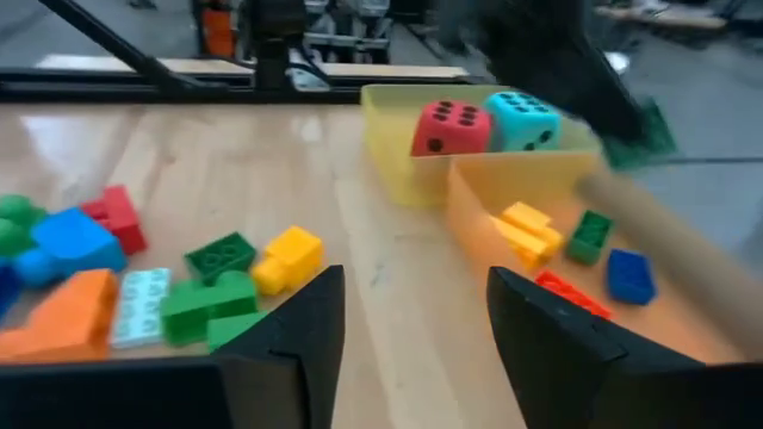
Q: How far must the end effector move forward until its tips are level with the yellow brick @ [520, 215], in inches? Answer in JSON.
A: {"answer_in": 10.1}
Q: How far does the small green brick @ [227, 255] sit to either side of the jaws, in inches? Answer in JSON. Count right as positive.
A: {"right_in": -5.4}
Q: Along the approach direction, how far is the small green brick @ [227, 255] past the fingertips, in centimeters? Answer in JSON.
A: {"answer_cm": 18.6}
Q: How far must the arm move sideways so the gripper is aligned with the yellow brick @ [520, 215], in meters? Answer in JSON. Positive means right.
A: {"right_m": 0.122}
